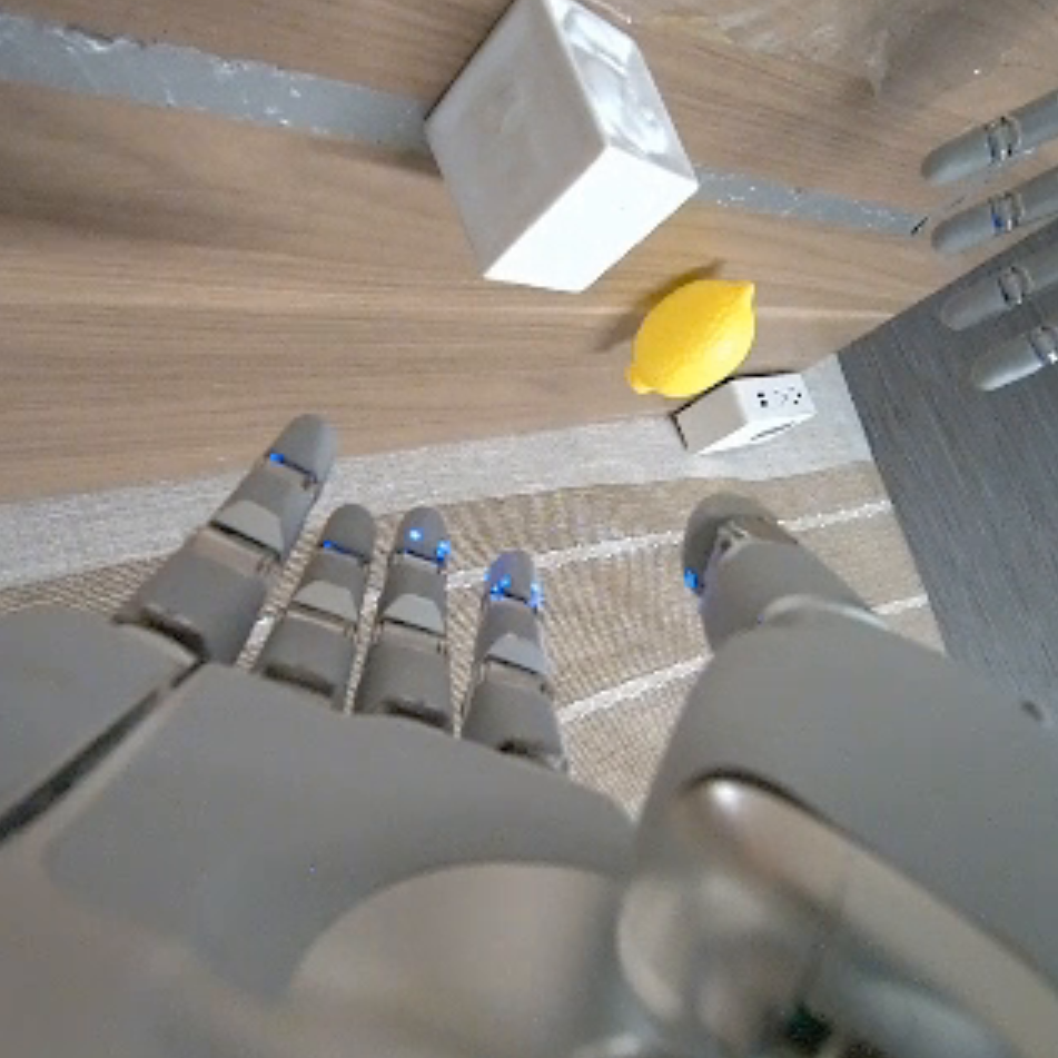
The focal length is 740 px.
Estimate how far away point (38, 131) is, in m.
0.185
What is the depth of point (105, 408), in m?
0.324
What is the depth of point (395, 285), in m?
0.324
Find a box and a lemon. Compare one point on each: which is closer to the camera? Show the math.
Box: pixel (559, 138), depth ~ 20.6 cm
Lemon: pixel (695, 335), depth ~ 43.2 cm
Compare the depths: 20.6 < 43.2
Answer: box
